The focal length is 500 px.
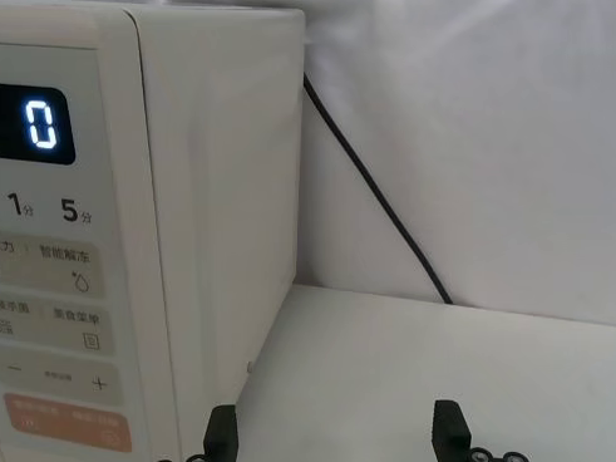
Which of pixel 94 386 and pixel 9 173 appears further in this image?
pixel 94 386

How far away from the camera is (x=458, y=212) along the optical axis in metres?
0.439

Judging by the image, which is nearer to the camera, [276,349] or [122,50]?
[122,50]

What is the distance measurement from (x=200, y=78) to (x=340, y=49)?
223mm

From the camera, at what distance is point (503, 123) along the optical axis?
39.9cm

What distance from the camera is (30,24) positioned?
0.145m

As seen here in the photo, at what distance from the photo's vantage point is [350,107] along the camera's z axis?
42.0 cm

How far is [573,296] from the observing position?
1.472 ft

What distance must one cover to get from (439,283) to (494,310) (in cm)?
6.0

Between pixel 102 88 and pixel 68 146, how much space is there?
2.3 centimetres

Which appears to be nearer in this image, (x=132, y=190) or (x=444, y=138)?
(x=132, y=190)

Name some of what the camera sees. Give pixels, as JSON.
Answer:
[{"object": "black power cable", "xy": [378, 193]}]

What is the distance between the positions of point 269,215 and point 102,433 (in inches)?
7.28

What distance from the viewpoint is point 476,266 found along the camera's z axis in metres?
0.458

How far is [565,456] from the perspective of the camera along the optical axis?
1.015 feet

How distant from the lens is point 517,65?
380 mm

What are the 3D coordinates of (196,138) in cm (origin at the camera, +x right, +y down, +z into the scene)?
(-4.6, -3.8, 20.8)

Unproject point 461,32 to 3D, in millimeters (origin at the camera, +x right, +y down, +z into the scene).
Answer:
(116, -150, 378)
